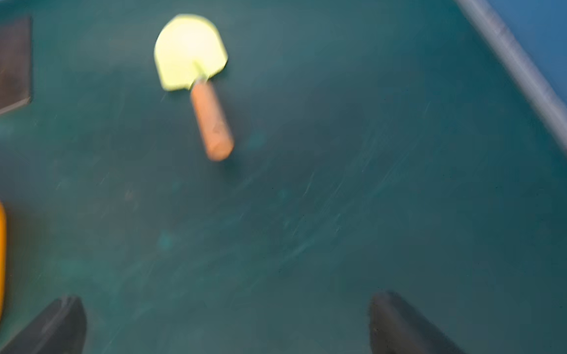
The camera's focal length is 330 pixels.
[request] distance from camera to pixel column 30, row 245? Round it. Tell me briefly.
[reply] I'd say 28 cm.
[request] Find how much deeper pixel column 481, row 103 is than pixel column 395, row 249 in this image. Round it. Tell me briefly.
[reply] 5 cm more distance.
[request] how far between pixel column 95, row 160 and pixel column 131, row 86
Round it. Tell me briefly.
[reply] About 9 cm apart.
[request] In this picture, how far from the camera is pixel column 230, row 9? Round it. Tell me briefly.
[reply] I'd say 40 cm.
